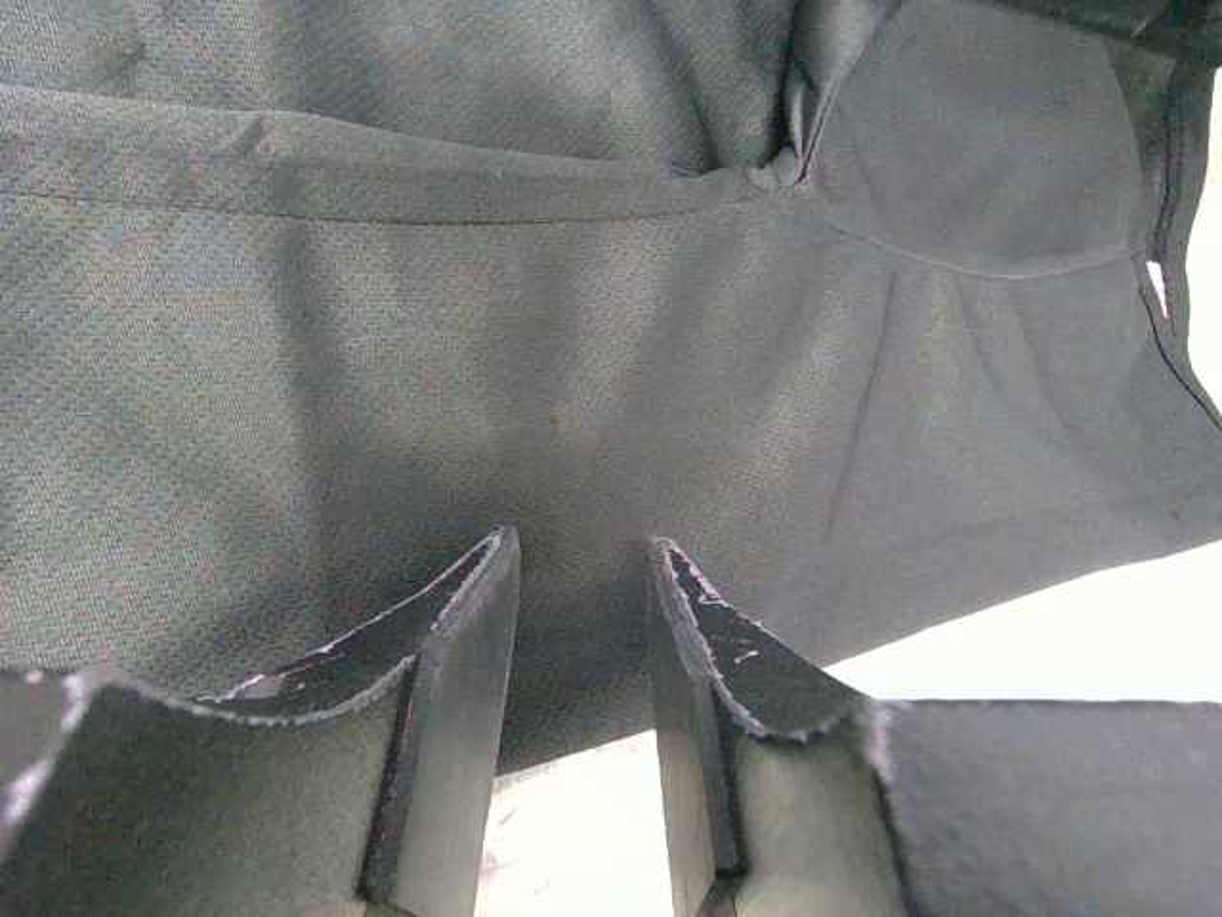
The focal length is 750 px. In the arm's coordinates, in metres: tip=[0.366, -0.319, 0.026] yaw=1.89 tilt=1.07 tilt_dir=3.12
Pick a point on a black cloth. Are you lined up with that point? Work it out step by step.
Black cloth: at (770, 285)
Going straight down, the gripper lands at: (553, 550)
Gap right in the picture: about 0.059 m
Gap up in the picture: about 0.067 m
Picture right, in the arm's axes = (cos(yaw), sin(yaw)) = (cos(1.89), sin(1.89)) = (-0.314, 0.949)
Picture up, in the arm's axes = (-sin(yaw), cos(yaw)) = (-0.949, -0.314)
Move = gap right * picture right + gap up * picture up = 0.059 * (-0.314, 0.949) + 0.067 * (-0.949, -0.314) = (-0.082, 0.035) m
Goal = tip + move = (0.366, -0.319) + (-0.082, 0.035) = (0.284, -0.284) m
Length of the move = sqrt((-0.082)^2 + 0.035^2) = 0.089 m
Lined up (within 0.02 m)? 0.089 >= 0.02, so no
